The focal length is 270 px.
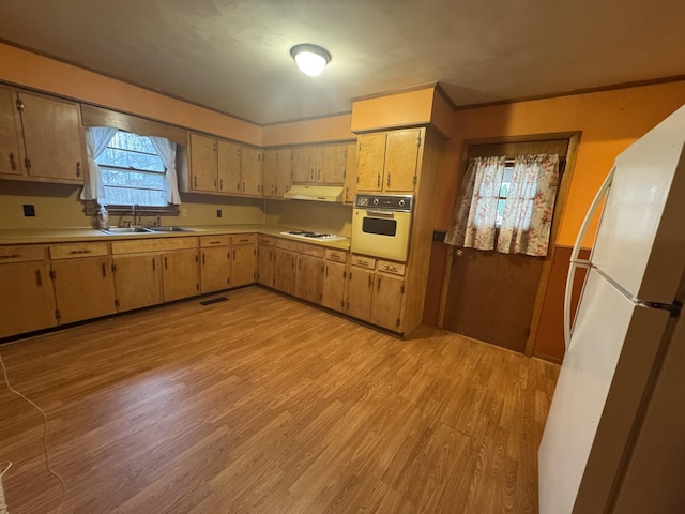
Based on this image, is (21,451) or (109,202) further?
(109,202)

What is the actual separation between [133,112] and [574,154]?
467 centimetres

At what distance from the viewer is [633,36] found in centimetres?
173

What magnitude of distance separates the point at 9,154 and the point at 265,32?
2.64 metres

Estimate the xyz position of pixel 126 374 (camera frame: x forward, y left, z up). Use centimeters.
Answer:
(219, 172, -93)

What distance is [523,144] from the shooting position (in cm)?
278

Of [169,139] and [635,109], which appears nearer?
[635,109]

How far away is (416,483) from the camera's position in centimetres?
149

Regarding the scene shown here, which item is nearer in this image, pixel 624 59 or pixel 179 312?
pixel 624 59

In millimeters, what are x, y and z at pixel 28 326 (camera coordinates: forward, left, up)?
(2533, 2902, -638)

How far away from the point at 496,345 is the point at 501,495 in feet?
6.14

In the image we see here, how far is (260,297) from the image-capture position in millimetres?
4105

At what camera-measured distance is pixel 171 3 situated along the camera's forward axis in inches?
69.6

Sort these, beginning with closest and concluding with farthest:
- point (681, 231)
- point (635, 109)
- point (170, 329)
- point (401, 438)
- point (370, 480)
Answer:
point (681, 231) → point (370, 480) → point (401, 438) → point (635, 109) → point (170, 329)

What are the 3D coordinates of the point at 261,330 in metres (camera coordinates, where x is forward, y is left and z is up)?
(3.07, 0.90, -0.82)

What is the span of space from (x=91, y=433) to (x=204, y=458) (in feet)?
2.43

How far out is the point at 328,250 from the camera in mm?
3611

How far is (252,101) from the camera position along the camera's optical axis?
11.3 feet

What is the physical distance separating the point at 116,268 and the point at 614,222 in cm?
406

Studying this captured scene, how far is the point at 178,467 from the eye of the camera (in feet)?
4.84

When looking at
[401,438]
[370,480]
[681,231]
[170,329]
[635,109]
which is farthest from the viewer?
[170,329]

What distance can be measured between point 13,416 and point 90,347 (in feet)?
2.76

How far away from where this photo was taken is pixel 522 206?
9.00ft
